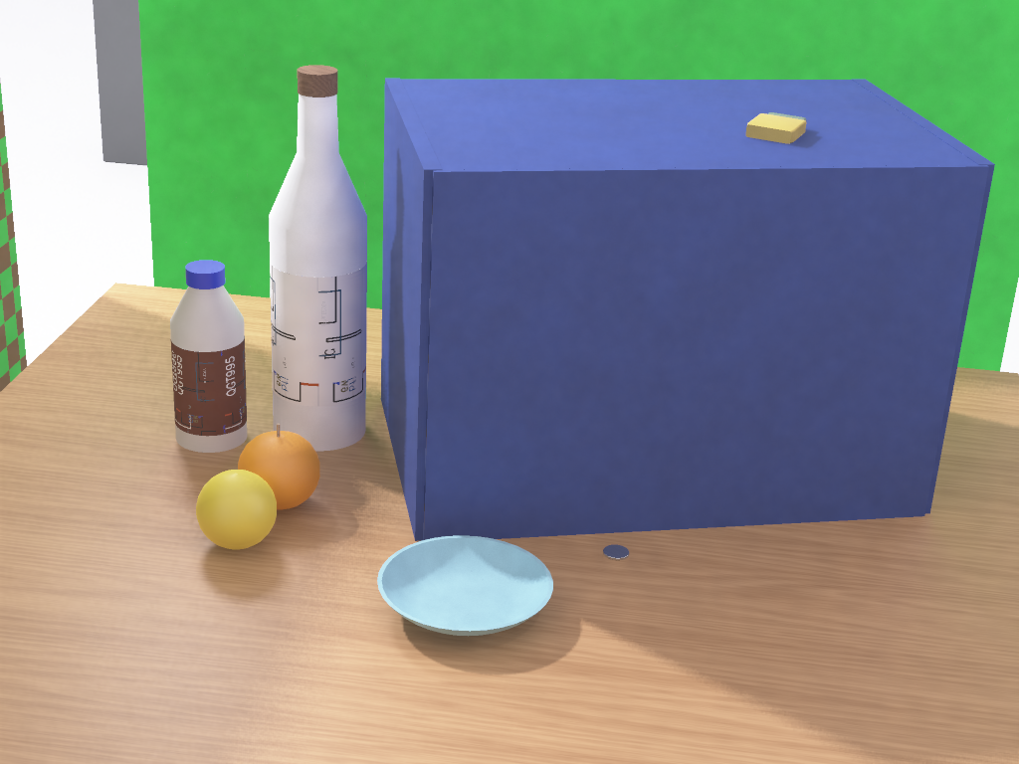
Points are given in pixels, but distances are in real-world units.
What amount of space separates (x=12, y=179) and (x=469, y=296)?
300.2cm

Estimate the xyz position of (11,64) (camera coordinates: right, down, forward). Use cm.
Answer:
(-153.5, -98.0, 478.4)

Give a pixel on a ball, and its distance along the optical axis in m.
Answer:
[236,509], 1.077 m

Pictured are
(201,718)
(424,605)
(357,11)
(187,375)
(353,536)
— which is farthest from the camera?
(357,11)

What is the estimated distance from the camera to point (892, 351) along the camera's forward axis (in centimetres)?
113.1

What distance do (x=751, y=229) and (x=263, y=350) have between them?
1.754 feet

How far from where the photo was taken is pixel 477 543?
43.19 inches

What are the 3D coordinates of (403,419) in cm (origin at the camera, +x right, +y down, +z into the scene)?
(-8.0, 2.8, 117.8)

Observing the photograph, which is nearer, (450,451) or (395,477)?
(450,451)

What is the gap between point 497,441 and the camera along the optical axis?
1.104 meters

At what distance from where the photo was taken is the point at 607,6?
4.938 feet

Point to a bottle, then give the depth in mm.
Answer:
[208,363], 1207 mm

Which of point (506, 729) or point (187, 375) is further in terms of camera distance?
point (187, 375)

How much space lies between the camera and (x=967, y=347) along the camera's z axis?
159.5 centimetres

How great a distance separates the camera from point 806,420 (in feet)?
3.751

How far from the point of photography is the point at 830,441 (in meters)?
1.155

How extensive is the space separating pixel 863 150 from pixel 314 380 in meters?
0.453

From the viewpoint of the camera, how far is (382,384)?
4.344ft

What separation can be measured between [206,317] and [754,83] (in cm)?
48.1
